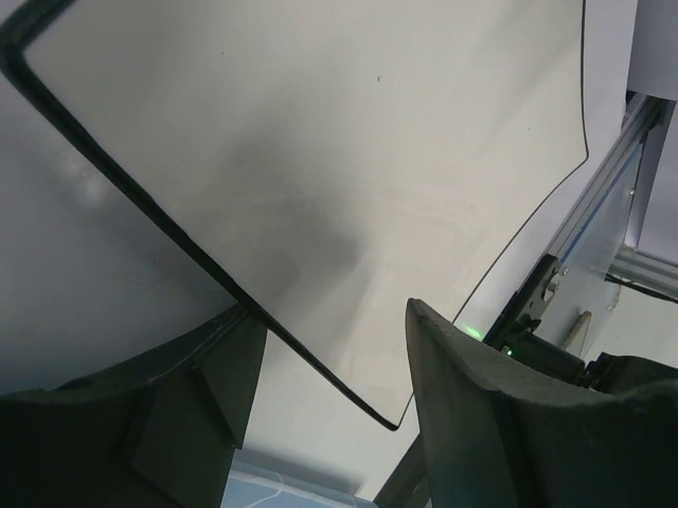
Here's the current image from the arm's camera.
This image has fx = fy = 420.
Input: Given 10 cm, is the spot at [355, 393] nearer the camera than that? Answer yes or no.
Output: no
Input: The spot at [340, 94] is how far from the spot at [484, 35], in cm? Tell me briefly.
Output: The distance from the spot at [484, 35] to the spot at [340, 94] is 8.1 cm.
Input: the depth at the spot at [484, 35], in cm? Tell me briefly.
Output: In camera coordinates, the spot at [484, 35] has a depth of 16.9 cm.
